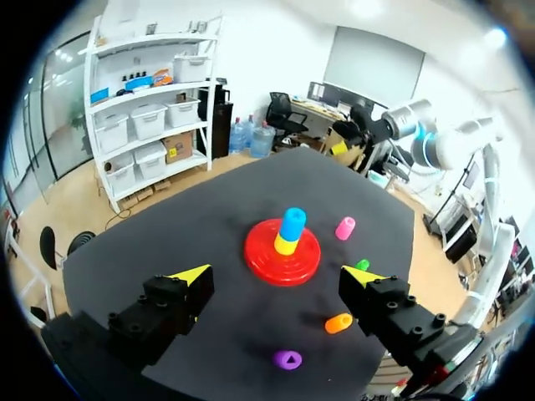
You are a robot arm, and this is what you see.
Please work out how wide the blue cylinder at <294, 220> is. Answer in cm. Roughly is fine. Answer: 4 cm.
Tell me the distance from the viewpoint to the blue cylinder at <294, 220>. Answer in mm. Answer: 308 mm.
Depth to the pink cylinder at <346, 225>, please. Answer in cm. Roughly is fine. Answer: 43 cm.
